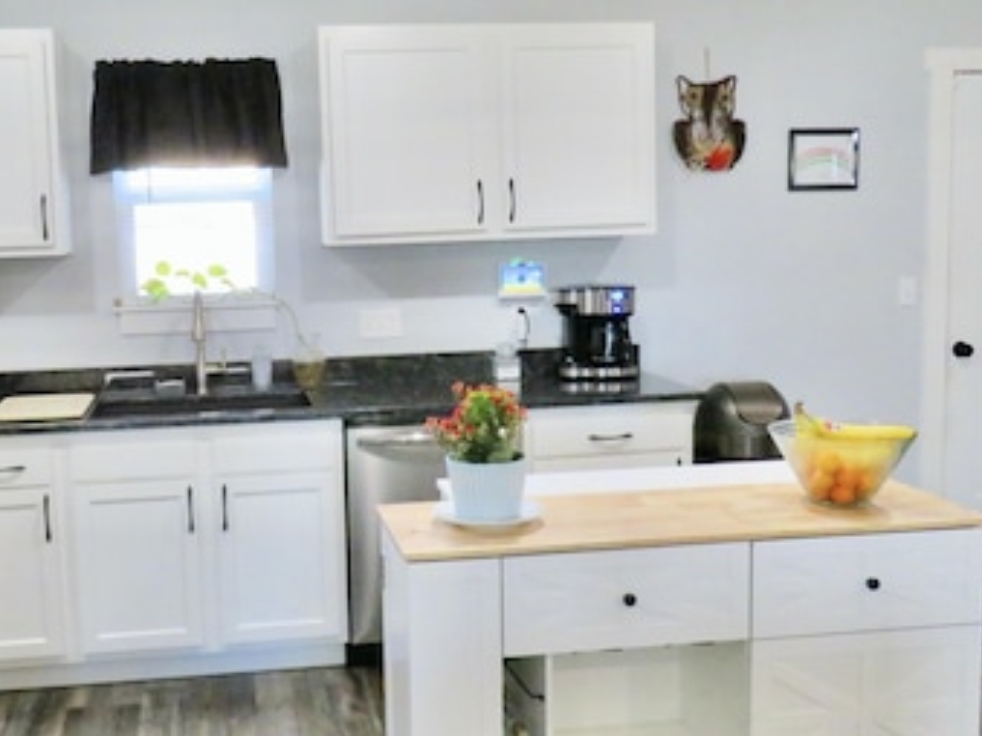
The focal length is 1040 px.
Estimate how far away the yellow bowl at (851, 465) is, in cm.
209.6
